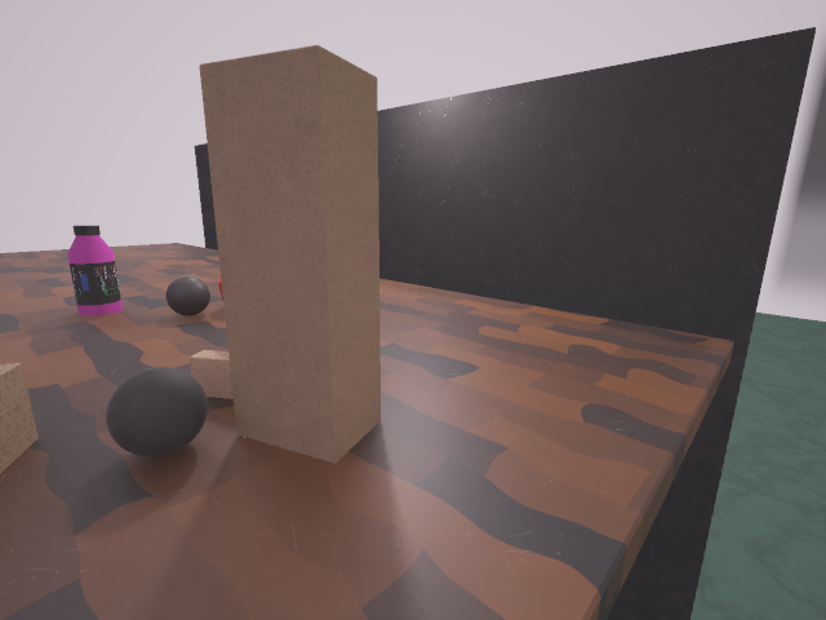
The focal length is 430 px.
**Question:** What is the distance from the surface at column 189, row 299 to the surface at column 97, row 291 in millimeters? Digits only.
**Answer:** 142

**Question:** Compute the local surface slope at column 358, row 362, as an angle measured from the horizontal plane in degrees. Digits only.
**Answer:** 90

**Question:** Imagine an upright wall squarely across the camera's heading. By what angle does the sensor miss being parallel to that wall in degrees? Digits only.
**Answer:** 14

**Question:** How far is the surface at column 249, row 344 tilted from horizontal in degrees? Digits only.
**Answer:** 90

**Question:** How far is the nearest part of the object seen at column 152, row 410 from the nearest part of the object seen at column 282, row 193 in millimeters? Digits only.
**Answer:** 16

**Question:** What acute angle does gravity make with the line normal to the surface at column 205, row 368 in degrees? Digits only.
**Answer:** 90

